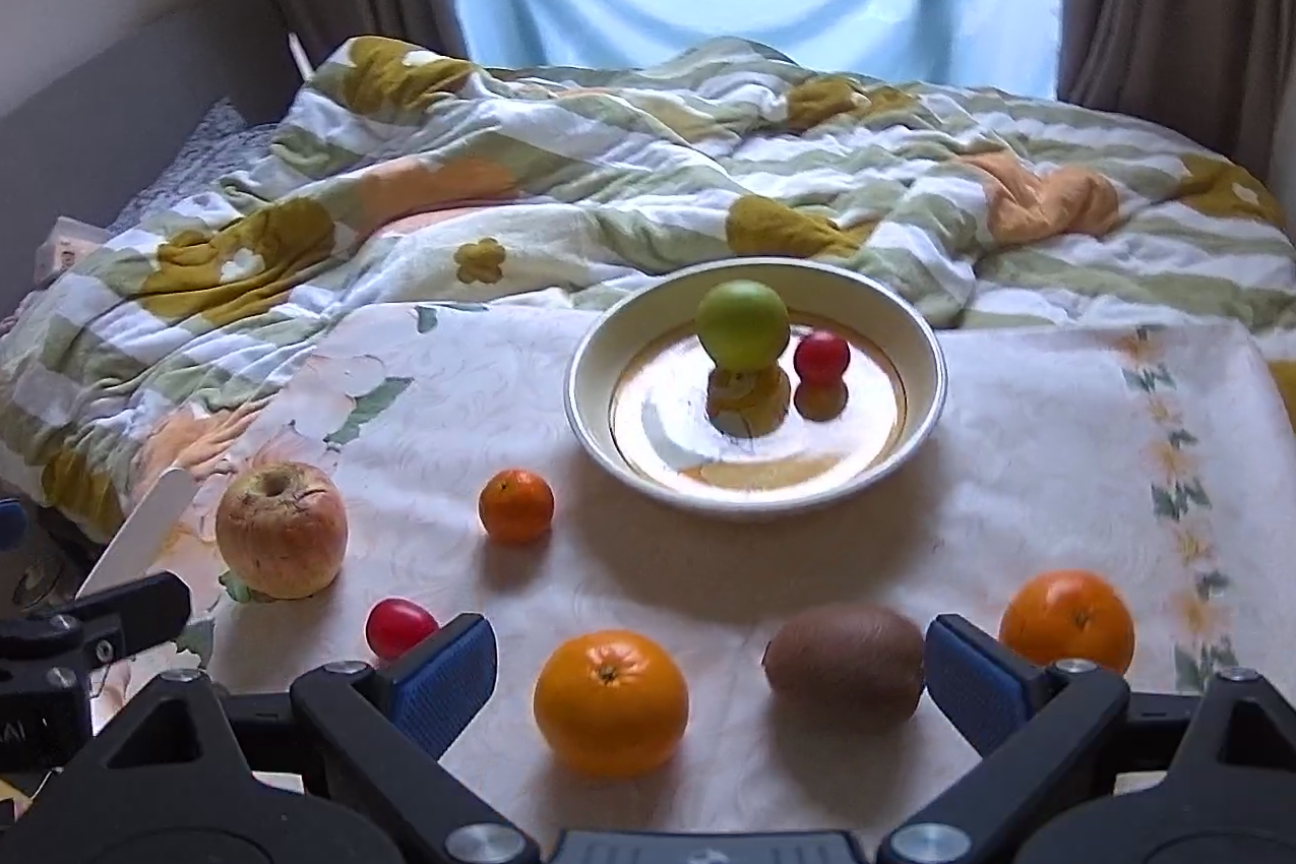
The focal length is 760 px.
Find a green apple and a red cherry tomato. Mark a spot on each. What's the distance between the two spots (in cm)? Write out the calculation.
Green apple: at (742, 322), depth ~ 39.3 cm
Red cherry tomato: at (397, 625), depth ~ 30.5 cm
Offset across the image ~ 20.9 cm
Depth offset = 39.3 - 30.5 = 8.8 cm
Total distance = sqrt(offset across the image**2 + depth offset**2) = sqrt(20.9**2 + 8.8**2) = 22.7 cm
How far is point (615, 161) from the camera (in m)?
0.98
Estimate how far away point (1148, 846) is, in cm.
5.0
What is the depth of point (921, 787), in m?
0.26
